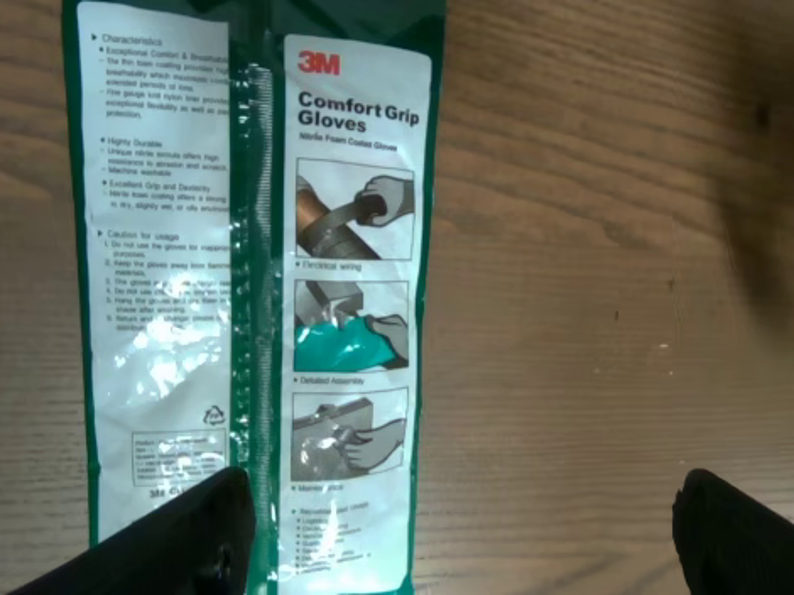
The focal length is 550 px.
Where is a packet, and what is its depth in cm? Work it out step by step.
Pixel: (255, 103)
Edges: (81, 303), (423, 303)
Span in pixels = 423 − 81 = 342 px
Actual span ≈ 13.2 cm
Depth = focal length × actual span ÷ span in pixels = 550 × 13.2 ÷ 342 = 21.2 cm
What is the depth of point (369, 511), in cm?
24.9
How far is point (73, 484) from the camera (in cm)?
22.2
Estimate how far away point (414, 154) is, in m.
0.235
